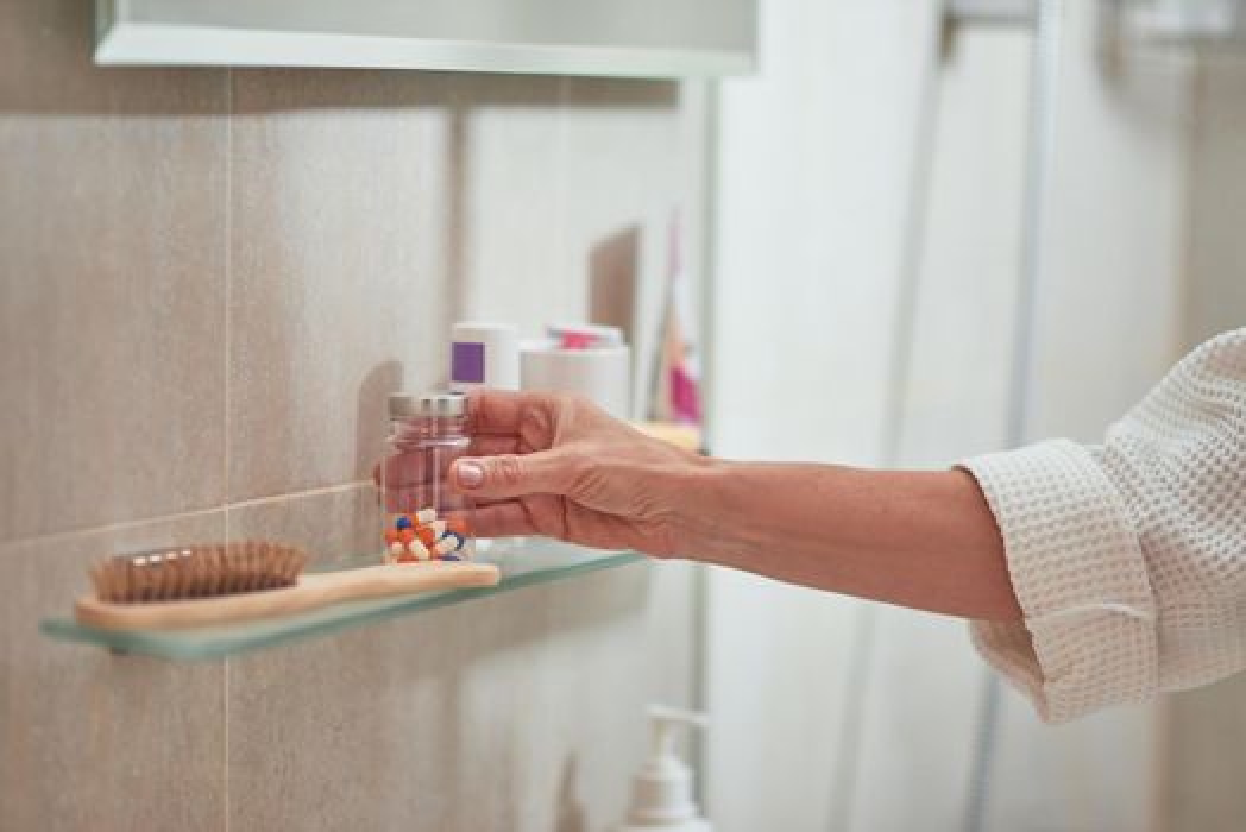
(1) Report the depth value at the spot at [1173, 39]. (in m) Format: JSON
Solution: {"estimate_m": 2.05}
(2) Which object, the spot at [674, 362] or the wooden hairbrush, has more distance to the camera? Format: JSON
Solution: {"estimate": "spot at [674, 362]"}
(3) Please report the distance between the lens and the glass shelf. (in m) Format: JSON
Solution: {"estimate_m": 1.43}
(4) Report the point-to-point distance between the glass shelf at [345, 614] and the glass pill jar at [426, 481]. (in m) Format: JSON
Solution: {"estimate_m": 0.16}
